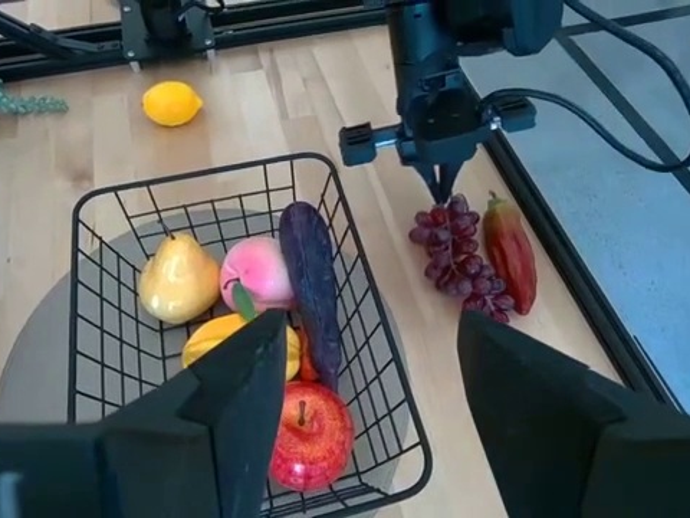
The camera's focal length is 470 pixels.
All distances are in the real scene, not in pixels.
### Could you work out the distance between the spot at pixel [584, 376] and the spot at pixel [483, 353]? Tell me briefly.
It comes to 20 mm.

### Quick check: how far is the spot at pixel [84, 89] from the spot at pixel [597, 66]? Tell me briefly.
Best guess: 2134 mm.

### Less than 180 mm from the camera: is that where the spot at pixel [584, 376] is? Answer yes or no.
Yes

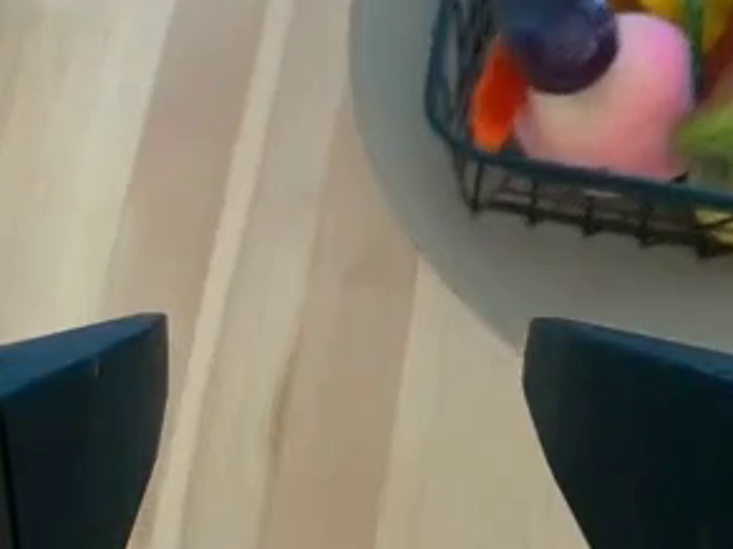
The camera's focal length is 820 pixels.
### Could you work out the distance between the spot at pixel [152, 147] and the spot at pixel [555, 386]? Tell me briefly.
It comes to 317 mm.

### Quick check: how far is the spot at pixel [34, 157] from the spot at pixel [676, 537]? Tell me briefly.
Best guess: 367 mm.

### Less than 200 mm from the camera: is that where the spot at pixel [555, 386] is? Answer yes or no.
Yes

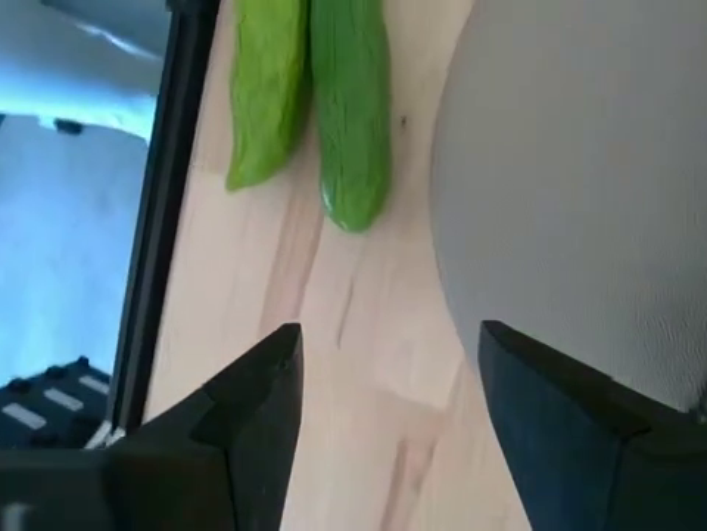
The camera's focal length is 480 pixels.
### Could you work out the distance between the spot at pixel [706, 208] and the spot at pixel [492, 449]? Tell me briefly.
It comes to 146 mm.

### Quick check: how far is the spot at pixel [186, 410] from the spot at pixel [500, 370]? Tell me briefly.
Best guess: 60 mm.

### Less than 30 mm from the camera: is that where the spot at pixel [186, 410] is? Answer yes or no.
No

